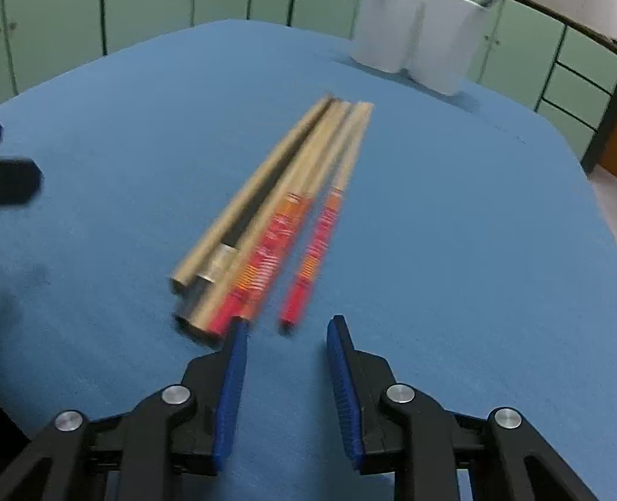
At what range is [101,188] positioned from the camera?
7.02 inches

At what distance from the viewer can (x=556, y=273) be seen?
0.625ft

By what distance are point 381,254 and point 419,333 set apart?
0.05 meters

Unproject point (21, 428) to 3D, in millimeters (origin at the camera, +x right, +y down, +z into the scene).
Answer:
(-101, 66, 87)

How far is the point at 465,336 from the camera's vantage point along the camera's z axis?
0.15 metres

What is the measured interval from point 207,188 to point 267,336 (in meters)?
0.10

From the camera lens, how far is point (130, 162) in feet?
0.65

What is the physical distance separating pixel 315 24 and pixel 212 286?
95.46 inches

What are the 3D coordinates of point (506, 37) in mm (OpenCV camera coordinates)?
(1090, -1121, 1484)

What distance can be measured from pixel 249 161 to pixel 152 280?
0.10 meters

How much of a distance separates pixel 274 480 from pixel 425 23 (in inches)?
17.40

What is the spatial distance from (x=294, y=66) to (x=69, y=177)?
0.914 feet

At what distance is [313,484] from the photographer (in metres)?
0.10

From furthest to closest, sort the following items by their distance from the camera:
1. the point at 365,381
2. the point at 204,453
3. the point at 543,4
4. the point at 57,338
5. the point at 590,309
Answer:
the point at 543,4 → the point at 590,309 → the point at 57,338 → the point at 365,381 → the point at 204,453

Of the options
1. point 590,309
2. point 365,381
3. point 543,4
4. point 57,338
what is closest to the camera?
point 365,381

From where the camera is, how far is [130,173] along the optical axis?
192mm

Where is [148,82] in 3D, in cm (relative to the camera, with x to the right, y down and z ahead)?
(-14.9, -15.8, 29.1)

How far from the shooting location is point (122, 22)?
117.3 cm

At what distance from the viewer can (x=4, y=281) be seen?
12.4cm

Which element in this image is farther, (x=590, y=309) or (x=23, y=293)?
(x=590, y=309)

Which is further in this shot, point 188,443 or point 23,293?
point 23,293

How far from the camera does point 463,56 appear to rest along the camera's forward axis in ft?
1.16

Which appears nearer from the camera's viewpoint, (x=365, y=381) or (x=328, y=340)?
(x=365, y=381)
